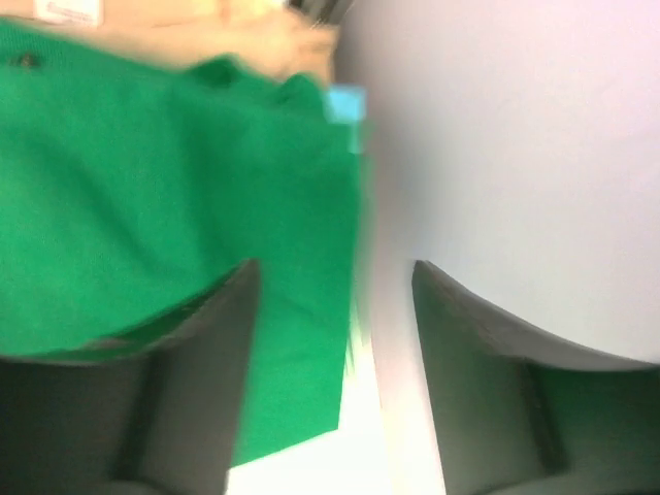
- Say the depth of point column 4, row 250. (in inches) Roughly is fine.
- About 8 inches from the camera.
- Estimate the depth separation of point column 235, row 21 relative to point column 23, row 203. (in inches) Roughly is fine.
- Around 4 inches deeper.
- What's the z-distance of point column 109, row 451 from the camera? (in inches) Roughly is fine.
- I'd say 2 inches.
- Along the viewing direction, how far away is point column 173, row 425? (in inches) Roughly is fine.
- Around 3 inches.
- Estimate, in the real 3D scene, the distance from point column 203, row 402 to point column 235, row 21. (in inches) Roughly is fine.
- Just about 12 inches.
- Which one's nearer, point column 26, row 154 or point column 203, row 402?
- I'd say point column 203, row 402.
